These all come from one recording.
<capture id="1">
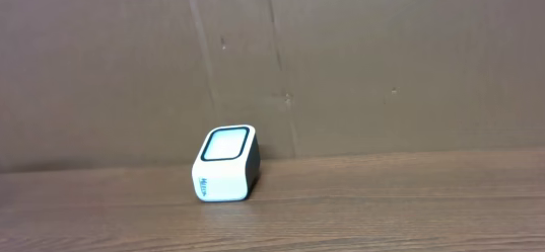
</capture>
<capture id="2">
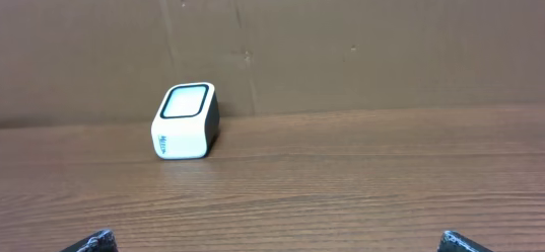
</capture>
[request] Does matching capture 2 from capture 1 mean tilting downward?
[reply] yes
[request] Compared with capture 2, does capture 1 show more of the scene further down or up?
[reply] up
